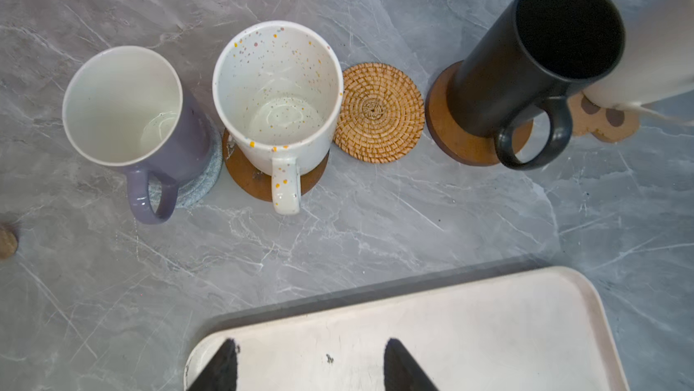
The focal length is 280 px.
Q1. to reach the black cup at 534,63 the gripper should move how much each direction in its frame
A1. Right 153 mm, up 79 mm and forward 148 mm.

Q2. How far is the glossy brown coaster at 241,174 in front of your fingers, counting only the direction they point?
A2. 194 mm.

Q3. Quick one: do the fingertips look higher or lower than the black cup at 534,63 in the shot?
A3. Lower.

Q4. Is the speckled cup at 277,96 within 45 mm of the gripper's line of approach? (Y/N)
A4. N.

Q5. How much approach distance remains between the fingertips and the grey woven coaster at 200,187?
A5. 191 mm.

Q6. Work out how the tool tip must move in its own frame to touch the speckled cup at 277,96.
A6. Left 36 mm, up 47 mm and forward 227 mm.

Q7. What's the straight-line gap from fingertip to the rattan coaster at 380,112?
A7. 252 mm.

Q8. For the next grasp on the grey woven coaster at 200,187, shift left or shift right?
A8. Left.

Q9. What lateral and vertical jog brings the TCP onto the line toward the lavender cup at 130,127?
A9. Left 174 mm and up 25 mm.

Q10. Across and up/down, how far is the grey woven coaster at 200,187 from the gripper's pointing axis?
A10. Left 113 mm and down 29 mm.

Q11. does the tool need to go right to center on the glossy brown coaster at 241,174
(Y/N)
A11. N.

